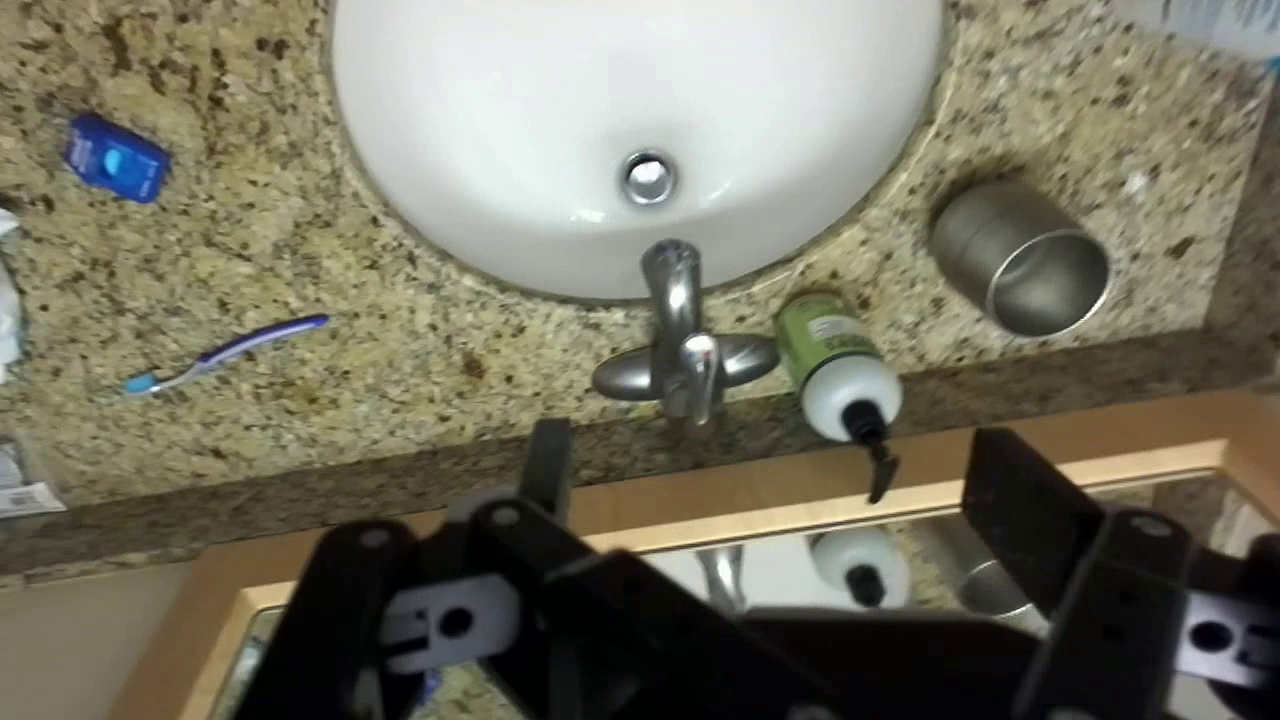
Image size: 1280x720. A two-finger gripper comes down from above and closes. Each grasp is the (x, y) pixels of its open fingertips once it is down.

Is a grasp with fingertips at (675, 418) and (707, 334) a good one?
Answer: No

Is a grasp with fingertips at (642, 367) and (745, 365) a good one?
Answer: Yes

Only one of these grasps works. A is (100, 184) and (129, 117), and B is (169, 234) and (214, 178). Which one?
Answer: A

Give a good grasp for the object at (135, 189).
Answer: [[67, 108], [177, 181]]

